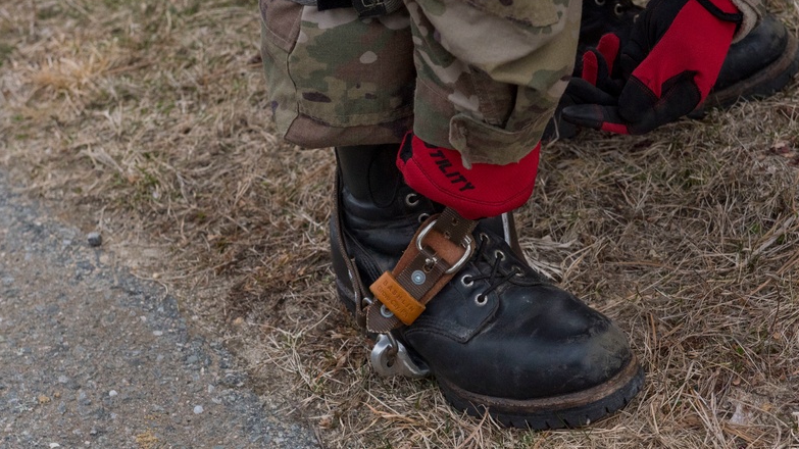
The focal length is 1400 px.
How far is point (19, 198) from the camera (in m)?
1.578
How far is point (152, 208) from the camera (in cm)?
152.7
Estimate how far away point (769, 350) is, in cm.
124.4
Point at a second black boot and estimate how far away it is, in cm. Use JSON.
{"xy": [471, 310], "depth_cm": 123.9}
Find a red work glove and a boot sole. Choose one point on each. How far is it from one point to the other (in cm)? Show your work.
Red work glove: pixel (655, 63), depth ≈ 131.1 cm
Boot sole: pixel (552, 406), depth ≈ 120.5 cm
Offset across the image ≈ 31.9 cm
Depth offset = 131.1 - 120.5 = 10.6 cm
Distance = sqrt(offset across the image^2 + depth offset^2) = sqrt(31.9^2 + 10.6^2) = 33.6 cm
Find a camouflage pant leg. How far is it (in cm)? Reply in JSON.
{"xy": [336, 75], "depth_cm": 116.4}
